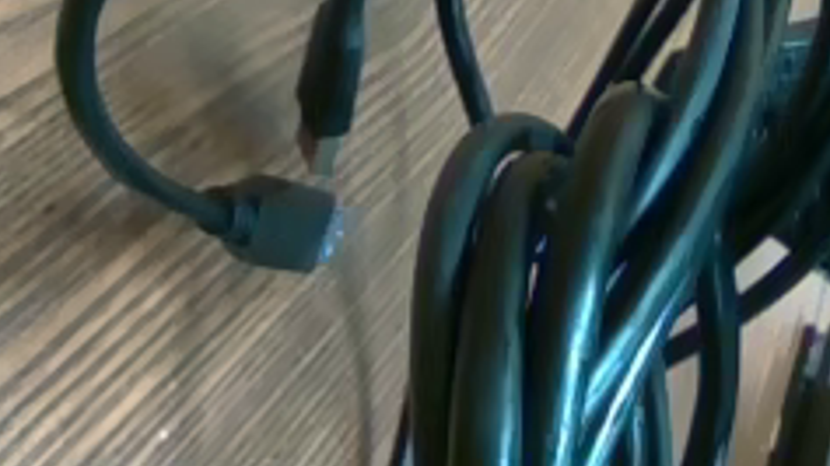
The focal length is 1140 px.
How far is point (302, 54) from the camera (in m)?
0.255
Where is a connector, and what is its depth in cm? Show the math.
Pixel: (281, 233)
Endpoints: (231, 212), (337, 238)
Size in pixels = √((337 − 231)² + (238 − 212)²) = 109 px
Real size ≈ 2.1 cm
Depth = focal length × real size / size in pixels = 1140 × 2.1 / 109 = 22.0 cm
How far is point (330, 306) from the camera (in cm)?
25.3
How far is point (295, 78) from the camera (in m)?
0.252
